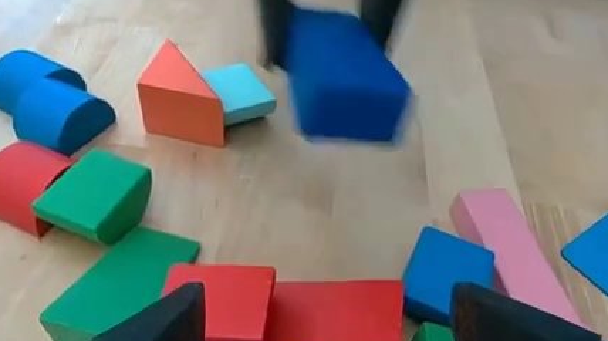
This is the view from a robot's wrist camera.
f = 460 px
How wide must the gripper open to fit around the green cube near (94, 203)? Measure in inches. 1.4 inches
